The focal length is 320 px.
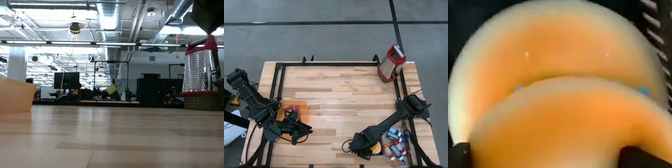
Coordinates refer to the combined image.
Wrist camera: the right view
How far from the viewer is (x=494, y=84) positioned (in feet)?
0.357

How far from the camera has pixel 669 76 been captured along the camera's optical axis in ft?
0.408

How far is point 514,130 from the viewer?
0.301 feet

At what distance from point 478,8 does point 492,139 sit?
6.4cm

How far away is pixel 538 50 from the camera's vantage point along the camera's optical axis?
0.108 meters

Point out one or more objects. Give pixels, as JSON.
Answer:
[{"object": "ring", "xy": [496, 141]}]

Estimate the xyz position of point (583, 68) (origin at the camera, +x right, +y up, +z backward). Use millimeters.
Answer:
(8, 5, -111)

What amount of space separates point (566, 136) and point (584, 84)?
1.6cm

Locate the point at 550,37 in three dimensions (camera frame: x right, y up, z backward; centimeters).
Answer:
(-0.4, 1.6, -10.9)

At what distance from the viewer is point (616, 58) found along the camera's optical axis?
0.114 metres

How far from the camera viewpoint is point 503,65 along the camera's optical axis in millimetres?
108

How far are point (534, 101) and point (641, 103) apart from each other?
32 millimetres

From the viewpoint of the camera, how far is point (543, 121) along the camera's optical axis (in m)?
0.092

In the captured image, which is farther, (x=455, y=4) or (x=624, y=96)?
(x=455, y=4)

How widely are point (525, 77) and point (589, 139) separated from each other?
3.1 cm

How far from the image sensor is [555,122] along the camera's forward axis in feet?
0.303

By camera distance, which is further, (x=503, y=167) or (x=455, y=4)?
(x=455, y=4)
